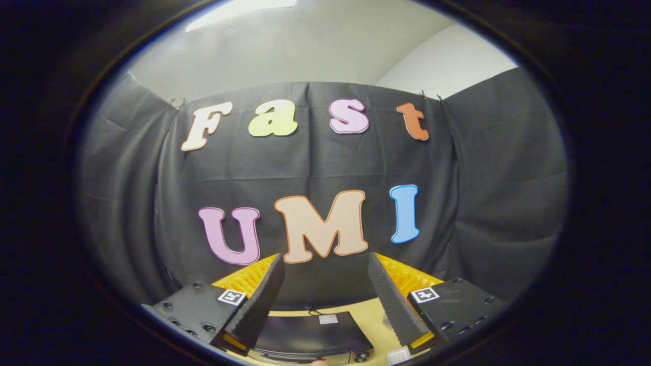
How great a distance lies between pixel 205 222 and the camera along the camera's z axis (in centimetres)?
56.2

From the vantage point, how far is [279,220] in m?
0.62

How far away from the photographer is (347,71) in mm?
1747

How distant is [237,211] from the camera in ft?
1.95

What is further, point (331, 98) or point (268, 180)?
point (331, 98)

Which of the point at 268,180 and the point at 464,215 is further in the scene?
the point at 464,215

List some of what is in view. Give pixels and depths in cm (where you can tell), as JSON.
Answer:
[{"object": "small pale sticker", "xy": [328, 319]}, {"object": "light wooden table", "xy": [368, 310], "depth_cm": 56.9}, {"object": "square black-and-white marker tag", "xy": [232, 297], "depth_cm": 5.8}]

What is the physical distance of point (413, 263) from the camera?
0.70m

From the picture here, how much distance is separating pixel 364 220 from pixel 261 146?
1.869 feet

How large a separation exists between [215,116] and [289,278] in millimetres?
981

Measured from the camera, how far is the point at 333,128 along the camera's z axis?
73.6 cm

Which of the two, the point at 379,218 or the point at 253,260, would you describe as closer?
the point at 253,260

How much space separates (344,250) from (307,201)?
0.913ft

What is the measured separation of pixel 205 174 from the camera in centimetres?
59.5

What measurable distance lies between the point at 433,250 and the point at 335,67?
249.9 centimetres

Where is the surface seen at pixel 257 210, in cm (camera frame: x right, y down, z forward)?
(-28.2, 9.5, 60.8)

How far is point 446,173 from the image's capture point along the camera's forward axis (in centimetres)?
79.7

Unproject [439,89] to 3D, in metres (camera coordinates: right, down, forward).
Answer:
(0.955, -0.992, 0.934)
